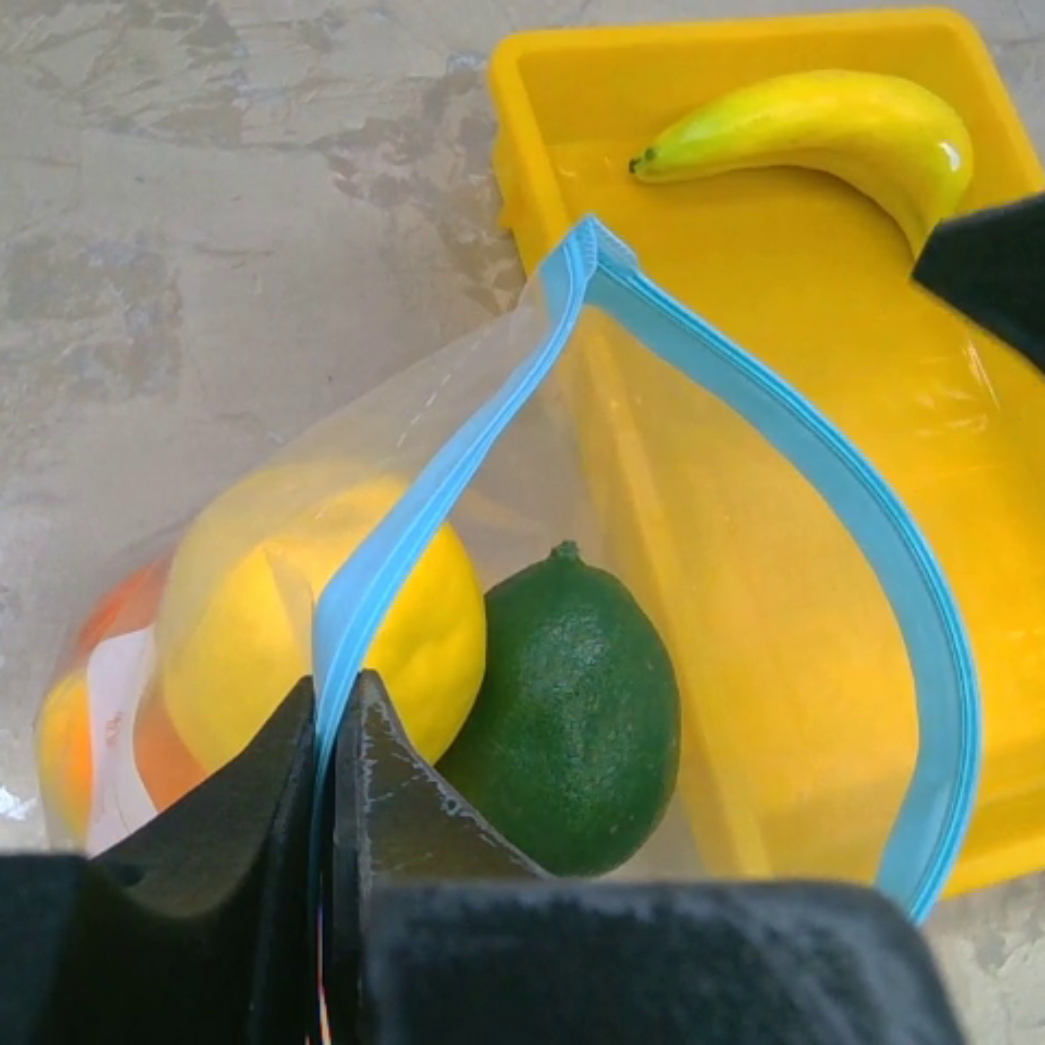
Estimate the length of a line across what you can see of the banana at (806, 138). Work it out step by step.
Actual size ≈ 13.2 cm
Edges: (697, 110), (969, 180)
Size in the image = √((969 − 697)² + (180 − 110)²) = 281 px
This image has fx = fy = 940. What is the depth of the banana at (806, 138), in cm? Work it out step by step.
Distance = focal length × actual size / size in the image = 940 × 13.2 / 281 = 44.2 cm
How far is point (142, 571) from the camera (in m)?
0.364
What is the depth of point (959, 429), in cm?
44.4
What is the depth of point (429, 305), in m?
0.424
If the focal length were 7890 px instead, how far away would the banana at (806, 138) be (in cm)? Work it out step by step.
Distance = focal length × actual size / size in the image = 7890 × 13.2 / 281 = 370.6 cm
